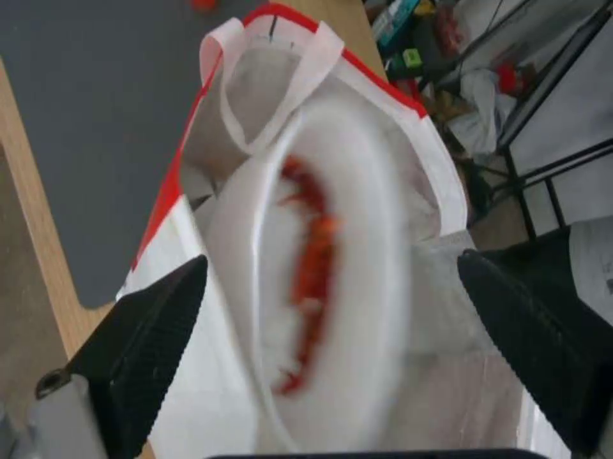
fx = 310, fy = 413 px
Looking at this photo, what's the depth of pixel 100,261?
Close to 38.2 cm.
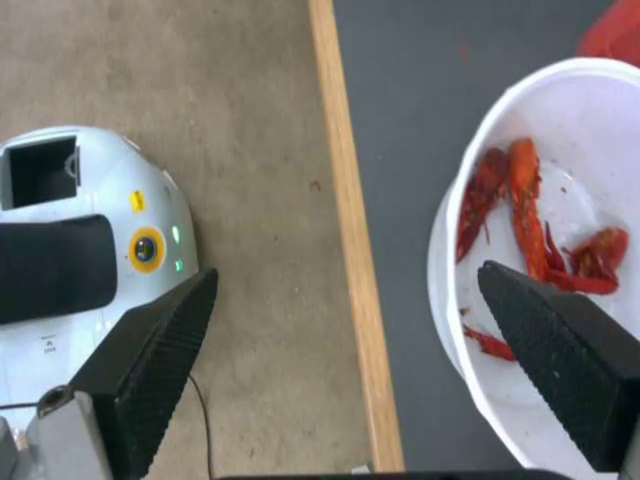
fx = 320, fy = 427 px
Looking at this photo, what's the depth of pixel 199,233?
Close to 104.6 cm.
